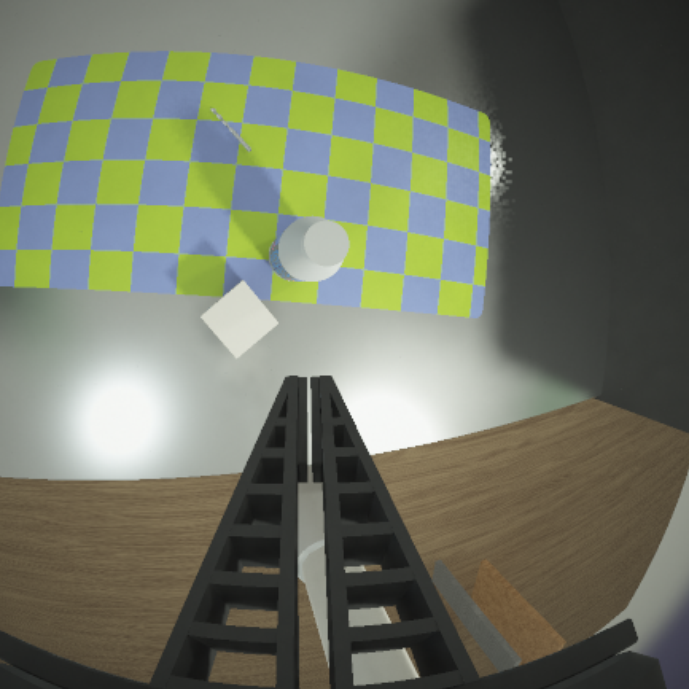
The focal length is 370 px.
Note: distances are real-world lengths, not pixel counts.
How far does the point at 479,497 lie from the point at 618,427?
1.242 m

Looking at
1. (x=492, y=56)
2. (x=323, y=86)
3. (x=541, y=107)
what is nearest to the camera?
(x=323, y=86)

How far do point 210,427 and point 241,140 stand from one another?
297 millimetres

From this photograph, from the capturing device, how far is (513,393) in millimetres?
478

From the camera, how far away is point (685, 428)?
38.2 centimetres

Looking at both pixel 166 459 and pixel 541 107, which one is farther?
pixel 541 107

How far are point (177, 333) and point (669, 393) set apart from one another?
2.212ft

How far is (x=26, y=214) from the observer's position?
0.266 meters

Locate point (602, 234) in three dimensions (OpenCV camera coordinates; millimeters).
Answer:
(430, -175, 493)

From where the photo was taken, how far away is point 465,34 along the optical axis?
0.371 meters

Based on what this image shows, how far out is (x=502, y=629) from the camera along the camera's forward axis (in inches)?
60.59

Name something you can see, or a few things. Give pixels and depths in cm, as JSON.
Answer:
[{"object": "bottle", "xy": [315, 249], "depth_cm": 23.0}, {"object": "cube", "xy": [239, 319], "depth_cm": 30.9}]

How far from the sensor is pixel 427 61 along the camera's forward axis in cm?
36.4

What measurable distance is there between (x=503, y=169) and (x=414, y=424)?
0.345 m

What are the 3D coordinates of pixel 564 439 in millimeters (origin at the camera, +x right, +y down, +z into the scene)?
(1260, 547, 1825)

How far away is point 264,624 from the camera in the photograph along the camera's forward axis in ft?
4.865

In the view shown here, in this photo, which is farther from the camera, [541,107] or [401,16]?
[541,107]

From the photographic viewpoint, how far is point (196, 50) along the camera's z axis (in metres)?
0.288
